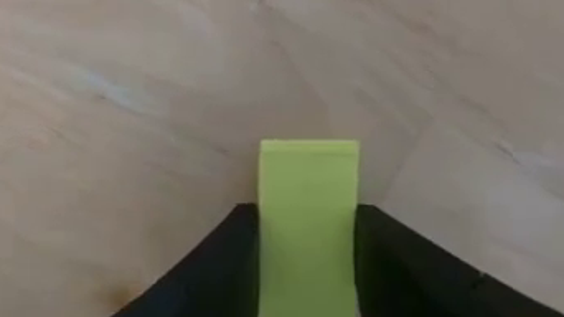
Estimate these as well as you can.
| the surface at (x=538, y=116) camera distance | 12.0 cm |
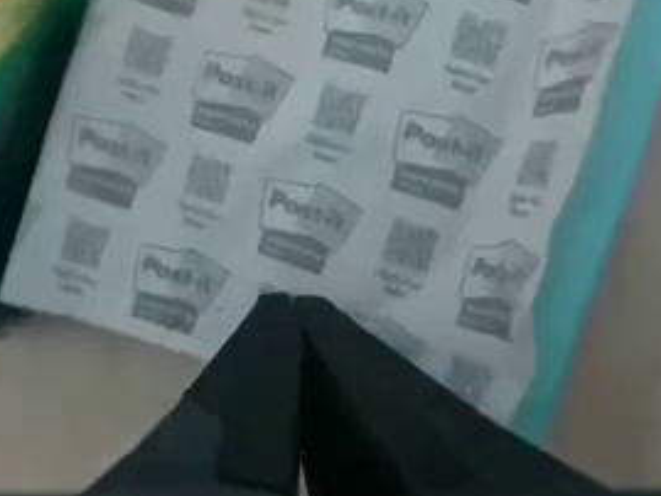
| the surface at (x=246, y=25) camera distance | 11.4 cm |
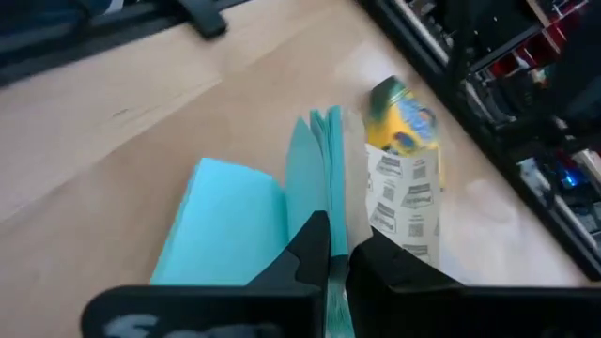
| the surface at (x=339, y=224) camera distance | 9.1 cm |
